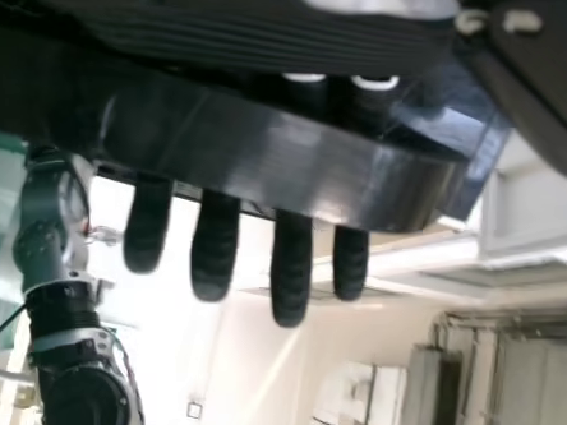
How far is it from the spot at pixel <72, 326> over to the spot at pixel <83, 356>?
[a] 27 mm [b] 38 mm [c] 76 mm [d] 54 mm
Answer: a
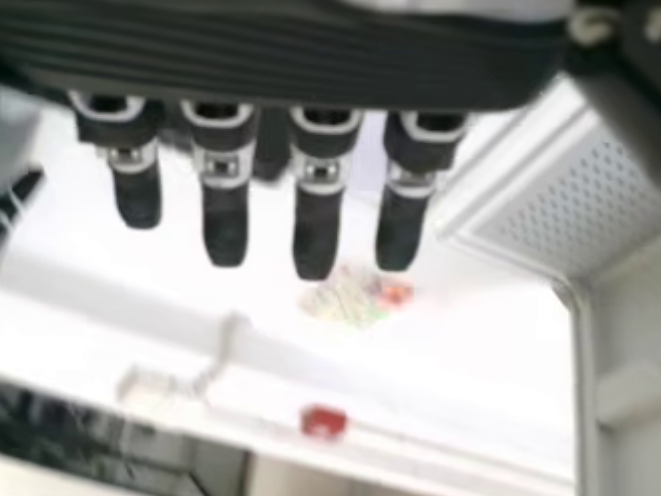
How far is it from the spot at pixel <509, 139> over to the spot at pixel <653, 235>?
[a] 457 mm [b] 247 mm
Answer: b
